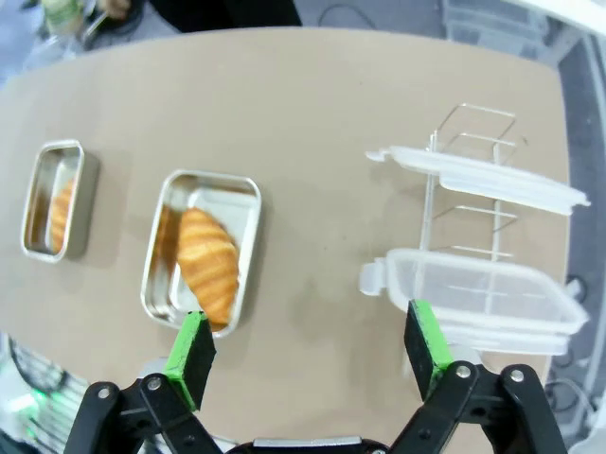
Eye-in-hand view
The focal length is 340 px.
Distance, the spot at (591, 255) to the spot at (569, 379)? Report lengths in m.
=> Around 0.552 m.
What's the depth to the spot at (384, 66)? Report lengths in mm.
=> Around 423 mm.
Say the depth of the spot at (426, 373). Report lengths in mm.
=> Around 103 mm.
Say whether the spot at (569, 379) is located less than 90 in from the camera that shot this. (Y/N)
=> Y.
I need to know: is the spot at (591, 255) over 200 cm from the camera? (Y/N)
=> N.
